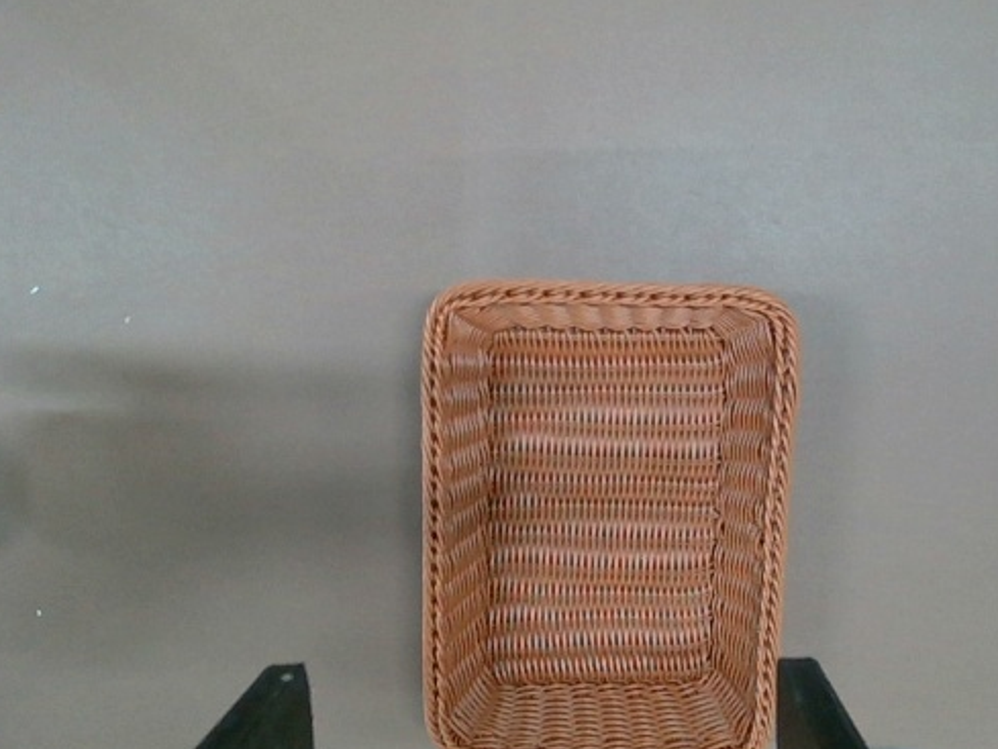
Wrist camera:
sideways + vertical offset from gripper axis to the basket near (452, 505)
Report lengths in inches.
3.3 inches to the left, 2.6 inches down
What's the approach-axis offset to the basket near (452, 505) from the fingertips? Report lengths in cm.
approx. 37.4 centimetres
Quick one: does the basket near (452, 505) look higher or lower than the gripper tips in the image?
higher
